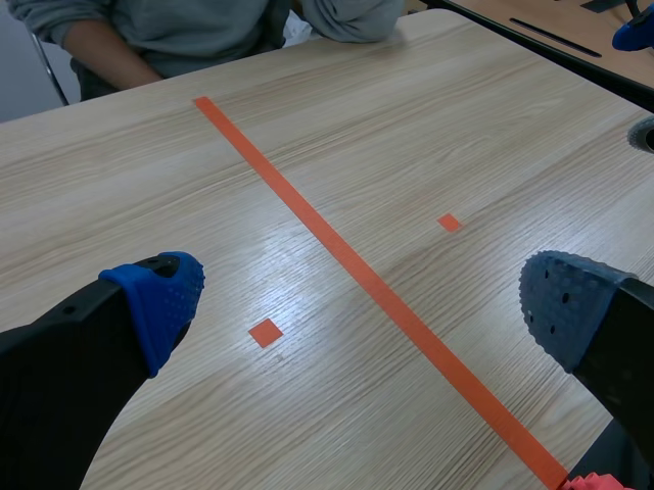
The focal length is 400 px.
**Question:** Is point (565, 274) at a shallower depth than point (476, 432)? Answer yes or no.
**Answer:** Yes

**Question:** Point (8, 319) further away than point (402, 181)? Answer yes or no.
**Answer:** No

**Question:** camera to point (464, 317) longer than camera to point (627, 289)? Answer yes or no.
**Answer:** Yes

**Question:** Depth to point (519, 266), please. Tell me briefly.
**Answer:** Its depth is about 14.8 inches.

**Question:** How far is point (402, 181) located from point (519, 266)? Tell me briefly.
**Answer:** About 5.8 inches.

